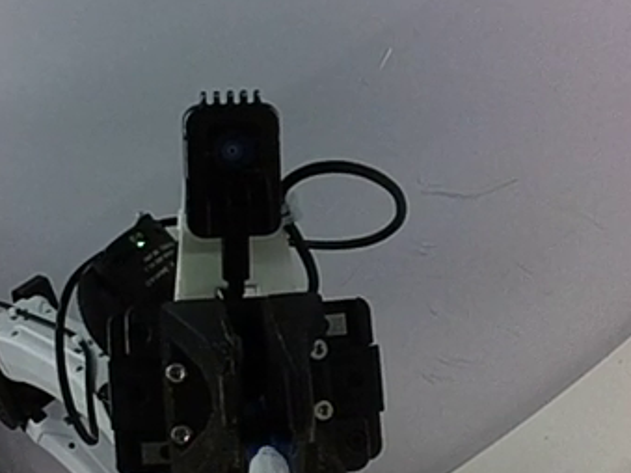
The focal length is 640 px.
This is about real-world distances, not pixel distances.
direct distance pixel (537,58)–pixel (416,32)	15 centimetres
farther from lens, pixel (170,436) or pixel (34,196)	pixel (34,196)
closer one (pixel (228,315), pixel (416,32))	pixel (228,315)
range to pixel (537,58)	72 centimetres
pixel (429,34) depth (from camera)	70 centimetres
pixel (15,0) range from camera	64 centimetres
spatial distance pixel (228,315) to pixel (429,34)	59 centimetres
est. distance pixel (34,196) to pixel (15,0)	23 centimetres
